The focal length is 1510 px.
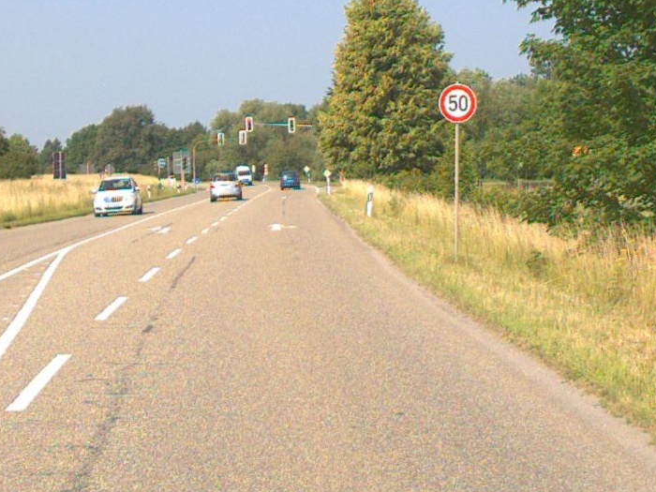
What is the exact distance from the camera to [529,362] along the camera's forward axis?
1282 centimetres

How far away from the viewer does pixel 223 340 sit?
14.0 metres

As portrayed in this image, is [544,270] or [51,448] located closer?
[51,448]

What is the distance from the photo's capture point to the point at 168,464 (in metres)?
8.17

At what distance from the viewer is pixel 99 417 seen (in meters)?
9.59

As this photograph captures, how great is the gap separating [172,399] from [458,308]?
786cm

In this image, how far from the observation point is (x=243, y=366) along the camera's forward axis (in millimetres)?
12102

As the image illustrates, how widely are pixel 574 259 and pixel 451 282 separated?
2466 mm

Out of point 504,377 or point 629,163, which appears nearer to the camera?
point 504,377

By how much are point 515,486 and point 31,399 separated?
13.1 feet

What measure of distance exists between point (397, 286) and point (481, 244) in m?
9.92

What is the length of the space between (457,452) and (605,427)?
139cm

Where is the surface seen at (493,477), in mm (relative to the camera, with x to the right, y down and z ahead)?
(859, 1149, 8024)

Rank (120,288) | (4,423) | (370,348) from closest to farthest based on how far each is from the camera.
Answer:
1. (4,423)
2. (370,348)
3. (120,288)

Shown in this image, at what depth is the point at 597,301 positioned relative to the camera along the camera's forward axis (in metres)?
19.0

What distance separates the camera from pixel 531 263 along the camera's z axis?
2443 centimetres

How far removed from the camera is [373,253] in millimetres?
29248

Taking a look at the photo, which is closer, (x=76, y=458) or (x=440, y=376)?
(x=76, y=458)

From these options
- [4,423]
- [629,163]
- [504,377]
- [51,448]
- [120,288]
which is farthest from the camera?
[629,163]

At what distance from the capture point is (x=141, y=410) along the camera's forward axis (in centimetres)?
995

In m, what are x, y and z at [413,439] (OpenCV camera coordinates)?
(0.51, 1.08, 9.05)

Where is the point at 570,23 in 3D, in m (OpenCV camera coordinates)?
(4.03, -3.53, 25.29)

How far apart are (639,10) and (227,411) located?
47.4 ft
